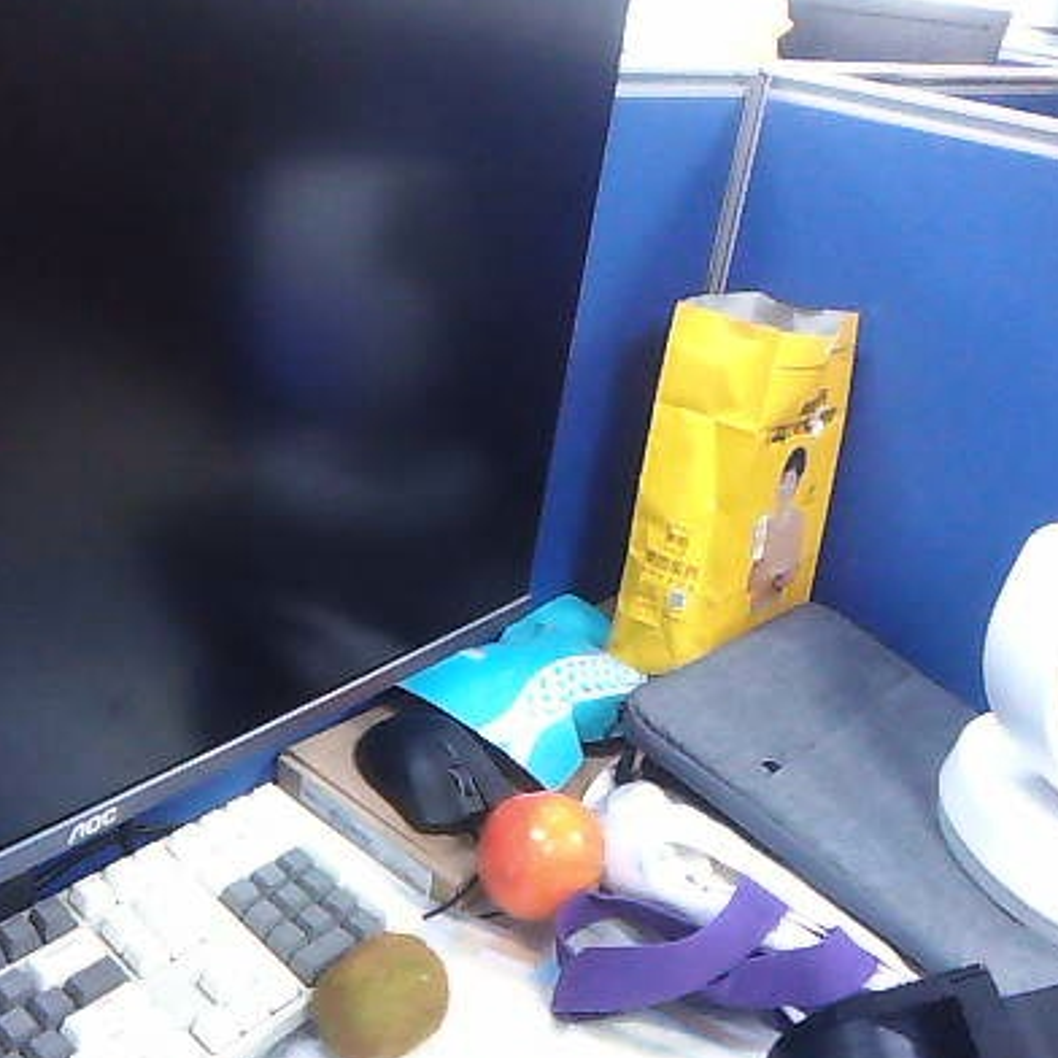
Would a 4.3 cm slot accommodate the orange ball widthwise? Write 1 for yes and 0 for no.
0
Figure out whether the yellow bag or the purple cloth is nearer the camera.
the purple cloth
